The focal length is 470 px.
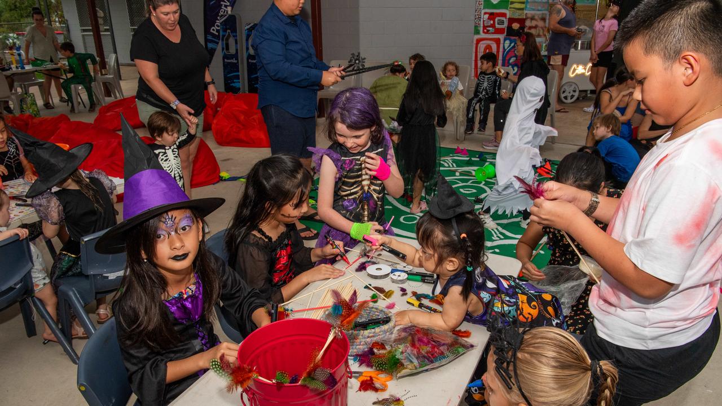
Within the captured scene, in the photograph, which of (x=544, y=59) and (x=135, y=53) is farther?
(x=544, y=59)

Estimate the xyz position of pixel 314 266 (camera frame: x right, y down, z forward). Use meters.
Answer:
(-0.25, 0.34, 2.54)

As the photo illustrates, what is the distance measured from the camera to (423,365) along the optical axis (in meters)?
1.45

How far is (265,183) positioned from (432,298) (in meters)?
0.90

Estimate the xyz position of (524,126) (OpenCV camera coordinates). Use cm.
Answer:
(165, -77, 479)

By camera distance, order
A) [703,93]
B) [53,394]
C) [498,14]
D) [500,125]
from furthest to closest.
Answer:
[498,14] > [500,125] > [53,394] > [703,93]

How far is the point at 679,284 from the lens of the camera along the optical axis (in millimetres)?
1199

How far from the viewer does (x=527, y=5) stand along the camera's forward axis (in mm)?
9102

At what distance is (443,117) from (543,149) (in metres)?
2.52

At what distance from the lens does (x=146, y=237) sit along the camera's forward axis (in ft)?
5.15

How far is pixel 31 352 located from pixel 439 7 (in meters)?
8.12

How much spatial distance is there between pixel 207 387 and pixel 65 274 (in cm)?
192

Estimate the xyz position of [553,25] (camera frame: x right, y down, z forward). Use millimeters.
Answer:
(3481, -3215, 8609)

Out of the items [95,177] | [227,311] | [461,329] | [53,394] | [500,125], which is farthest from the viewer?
[500,125]

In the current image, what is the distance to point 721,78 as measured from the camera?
1146 mm

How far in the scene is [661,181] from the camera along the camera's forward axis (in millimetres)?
1153

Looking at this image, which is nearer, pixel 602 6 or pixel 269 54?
pixel 269 54

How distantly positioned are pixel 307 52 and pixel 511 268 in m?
2.31

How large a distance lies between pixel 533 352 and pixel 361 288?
31.6 inches

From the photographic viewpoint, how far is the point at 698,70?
112 cm

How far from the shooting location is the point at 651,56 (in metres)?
1.16

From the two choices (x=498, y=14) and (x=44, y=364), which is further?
(x=498, y=14)

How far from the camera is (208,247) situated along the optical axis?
2.25 m
